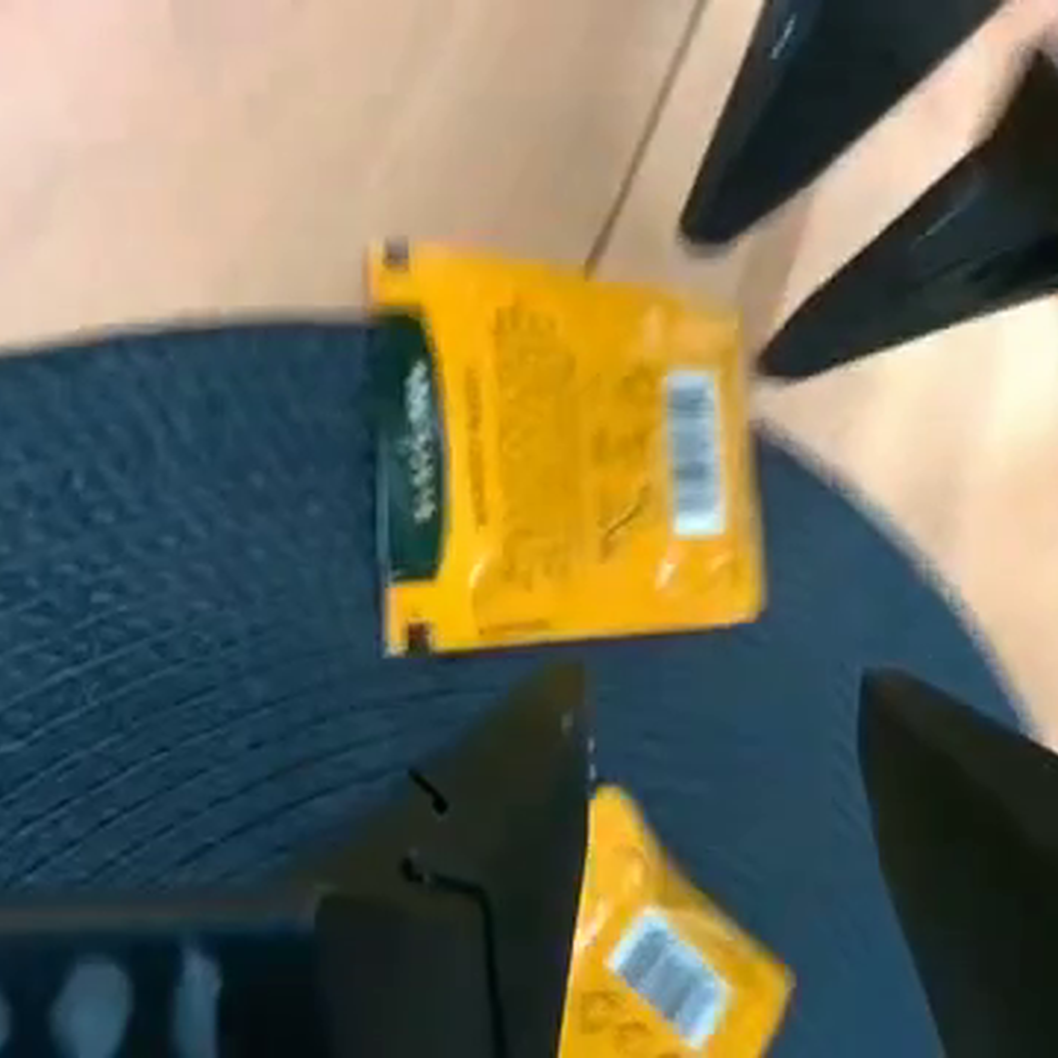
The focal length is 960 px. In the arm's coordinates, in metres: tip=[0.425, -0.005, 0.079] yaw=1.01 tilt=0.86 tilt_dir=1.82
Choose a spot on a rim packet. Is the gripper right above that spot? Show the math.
Rim packet: pixel (556, 468)
Going straight down, the gripper lands at: (483, 721)
Offset right in the image ≈ 0.006 m
Offset up in the image ≈ 0.041 m
Image right, in the arm's axes = (cos(yaw), sin(yaw)) = (cos(1.01), sin(1.01)) = (0.532, 0.847)
Image up, in the arm's axes = (-sin(yaw), cos(yaw)) = (-0.847, 0.532)
Move = offset right * image right + offset up * image up = 0.006 * (0.532, 0.847) + 0.041 * (-0.847, 0.532) = (-0.032, 0.027) m
Target = tip + move = (0.425, -0.005) + (-0.032, 0.027) = (0.393, 0.022) m
Length of the move = sqrt((-0.032)^2 + 0.027^2) = 0.042 m
Lined up (within 0.02 m)? 0.042 >= 0.02, so no
